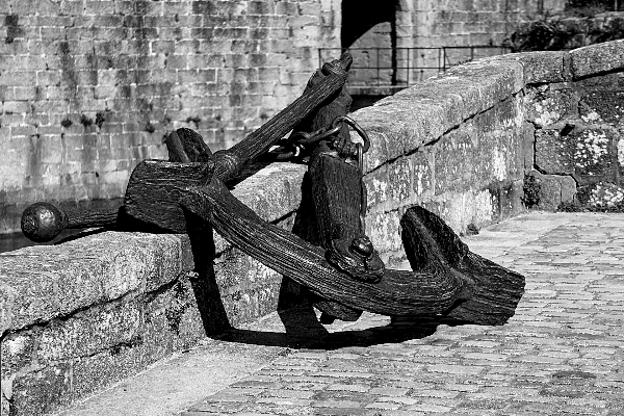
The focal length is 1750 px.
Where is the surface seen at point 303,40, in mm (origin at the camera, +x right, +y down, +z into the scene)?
(-154, -2931, 30620)

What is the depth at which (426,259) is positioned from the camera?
6.74 meters

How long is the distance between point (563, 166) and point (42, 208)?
5488 mm

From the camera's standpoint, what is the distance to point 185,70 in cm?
2914

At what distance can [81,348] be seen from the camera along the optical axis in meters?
5.88

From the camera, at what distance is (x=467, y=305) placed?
272 inches

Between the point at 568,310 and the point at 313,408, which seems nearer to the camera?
the point at 313,408

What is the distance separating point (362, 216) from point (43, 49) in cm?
2009

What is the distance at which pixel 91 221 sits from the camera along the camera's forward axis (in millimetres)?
6874

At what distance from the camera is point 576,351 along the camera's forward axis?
21.8 feet

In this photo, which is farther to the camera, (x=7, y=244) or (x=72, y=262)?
(x=7, y=244)

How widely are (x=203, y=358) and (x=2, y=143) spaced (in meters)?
20.2

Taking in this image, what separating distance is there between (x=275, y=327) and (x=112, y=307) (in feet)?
4.19

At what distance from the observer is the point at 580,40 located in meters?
29.0

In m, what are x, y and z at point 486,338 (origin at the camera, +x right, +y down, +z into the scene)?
(0.69, 0.52, 6.96)

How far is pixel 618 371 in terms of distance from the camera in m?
6.23

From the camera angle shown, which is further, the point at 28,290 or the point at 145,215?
the point at 145,215

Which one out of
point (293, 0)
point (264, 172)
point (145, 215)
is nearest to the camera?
point (145, 215)

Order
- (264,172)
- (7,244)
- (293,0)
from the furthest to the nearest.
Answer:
1. (293,0)
2. (7,244)
3. (264,172)

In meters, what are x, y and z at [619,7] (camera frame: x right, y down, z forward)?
(5.77, -3.76, 32.96)

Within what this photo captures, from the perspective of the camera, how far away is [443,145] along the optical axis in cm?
987

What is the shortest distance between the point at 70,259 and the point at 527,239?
4494 mm

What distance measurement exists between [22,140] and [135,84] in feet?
8.53
